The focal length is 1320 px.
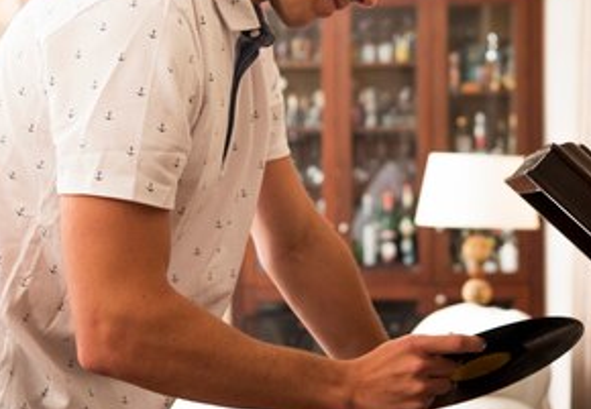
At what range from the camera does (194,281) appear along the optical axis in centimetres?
139

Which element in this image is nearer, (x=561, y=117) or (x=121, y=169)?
(x=121, y=169)

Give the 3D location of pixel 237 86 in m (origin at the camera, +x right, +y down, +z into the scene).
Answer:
(-0.06, -0.12, 1.38)

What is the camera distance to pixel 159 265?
117 centimetres

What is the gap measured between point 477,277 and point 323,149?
3.45 feet

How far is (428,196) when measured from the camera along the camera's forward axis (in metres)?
4.44

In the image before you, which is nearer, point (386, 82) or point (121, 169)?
point (121, 169)

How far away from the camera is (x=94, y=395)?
4.38 feet

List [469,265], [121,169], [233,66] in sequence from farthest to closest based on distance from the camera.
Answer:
[469,265]
[233,66]
[121,169]

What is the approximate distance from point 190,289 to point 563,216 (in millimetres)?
401

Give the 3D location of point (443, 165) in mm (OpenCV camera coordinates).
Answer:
(497, -130, 4432)

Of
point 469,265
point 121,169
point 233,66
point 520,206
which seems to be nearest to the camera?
point 121,169

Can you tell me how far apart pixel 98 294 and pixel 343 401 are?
23cm

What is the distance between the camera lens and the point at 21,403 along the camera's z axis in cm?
131

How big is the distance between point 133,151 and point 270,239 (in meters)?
0.55

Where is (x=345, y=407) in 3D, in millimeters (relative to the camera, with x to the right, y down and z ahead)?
(45, 182, 1176)

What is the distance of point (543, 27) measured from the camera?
5.87 m

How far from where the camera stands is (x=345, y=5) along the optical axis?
1416mm

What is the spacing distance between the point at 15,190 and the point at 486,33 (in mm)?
4834

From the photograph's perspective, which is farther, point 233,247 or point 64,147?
point 233,247

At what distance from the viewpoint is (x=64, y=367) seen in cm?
132

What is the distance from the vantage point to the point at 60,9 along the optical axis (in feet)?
4.09

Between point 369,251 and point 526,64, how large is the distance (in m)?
1.09
